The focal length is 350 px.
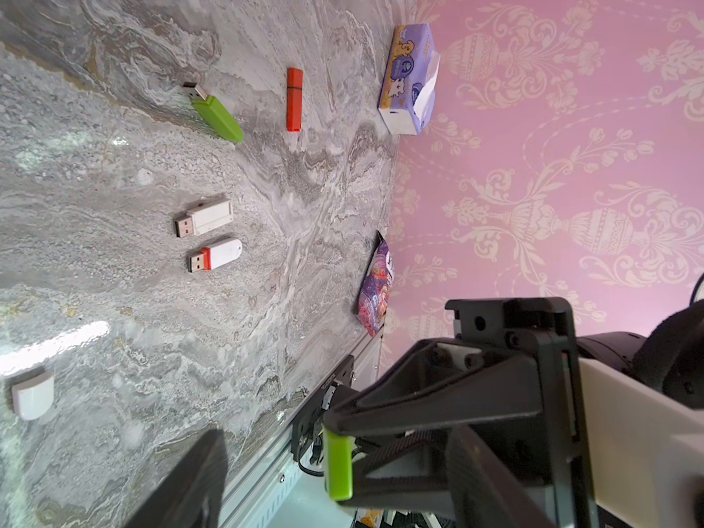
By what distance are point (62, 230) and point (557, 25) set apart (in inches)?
30.75

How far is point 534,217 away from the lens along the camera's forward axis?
27.88 inches

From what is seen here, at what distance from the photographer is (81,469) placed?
0.224m

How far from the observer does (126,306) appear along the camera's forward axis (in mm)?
227

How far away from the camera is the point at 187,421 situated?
0.304 metres

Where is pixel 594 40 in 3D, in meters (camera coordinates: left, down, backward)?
(-0.418, -0.363, -0.609)

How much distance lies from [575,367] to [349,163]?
0.406 metres

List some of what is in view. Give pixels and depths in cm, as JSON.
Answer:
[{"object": "rounded white cap", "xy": [31, 395], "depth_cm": 18.0}, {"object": "white-and-red drive", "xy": [217, 255], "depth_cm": 28.5}, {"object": "white drive", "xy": [206, 218], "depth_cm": 26.5}, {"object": "red drive", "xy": [294, 98], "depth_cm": 33.9}, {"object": "green usb drive", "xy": [217, 117], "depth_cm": 24.1}]

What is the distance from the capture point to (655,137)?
2.003ft

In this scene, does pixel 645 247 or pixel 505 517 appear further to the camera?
pixel 645 247

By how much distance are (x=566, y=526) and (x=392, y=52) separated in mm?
589

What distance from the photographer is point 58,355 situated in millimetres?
195

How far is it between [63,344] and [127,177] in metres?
0.096

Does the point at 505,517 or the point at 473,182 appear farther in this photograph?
the point at 473,182

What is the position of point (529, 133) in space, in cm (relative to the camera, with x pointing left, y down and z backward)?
(-33.7, -23.5, -67.9)

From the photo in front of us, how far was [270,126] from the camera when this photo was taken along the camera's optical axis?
32.5 cm

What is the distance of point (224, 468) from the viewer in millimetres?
99
